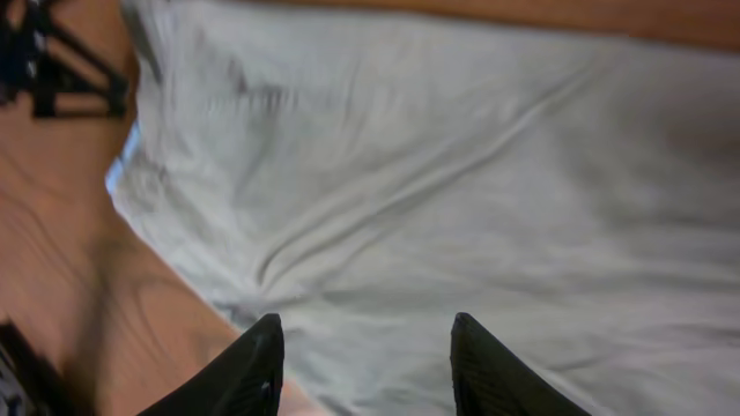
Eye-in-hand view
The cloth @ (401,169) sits 180 millimeters from the gripper's fingertips.
